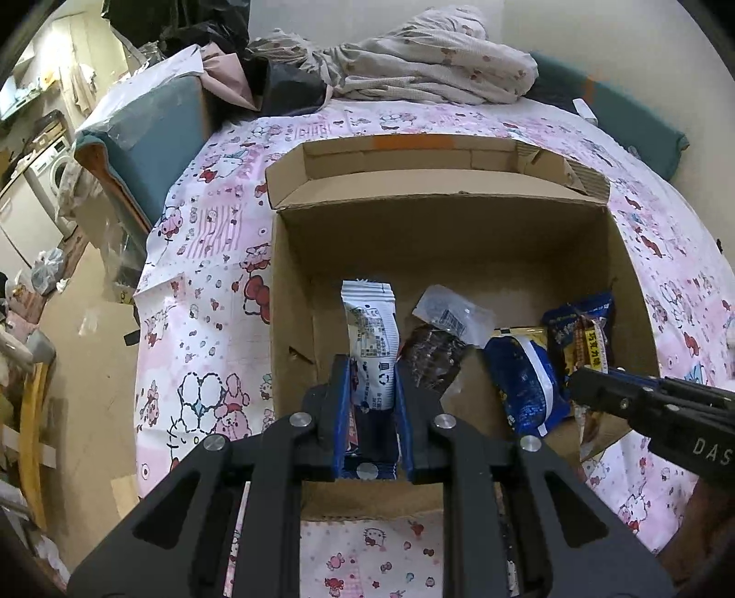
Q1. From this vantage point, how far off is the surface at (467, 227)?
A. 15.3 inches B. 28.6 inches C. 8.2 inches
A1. C

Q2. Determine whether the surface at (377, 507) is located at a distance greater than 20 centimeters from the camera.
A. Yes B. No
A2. B

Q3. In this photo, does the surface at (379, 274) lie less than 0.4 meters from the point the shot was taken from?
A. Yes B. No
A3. A

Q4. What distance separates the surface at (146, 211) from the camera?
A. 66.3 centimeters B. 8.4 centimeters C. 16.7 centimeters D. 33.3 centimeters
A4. D

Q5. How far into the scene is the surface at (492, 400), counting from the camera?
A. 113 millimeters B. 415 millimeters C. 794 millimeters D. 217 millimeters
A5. D

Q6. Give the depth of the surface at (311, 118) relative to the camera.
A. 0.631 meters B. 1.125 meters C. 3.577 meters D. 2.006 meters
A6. A

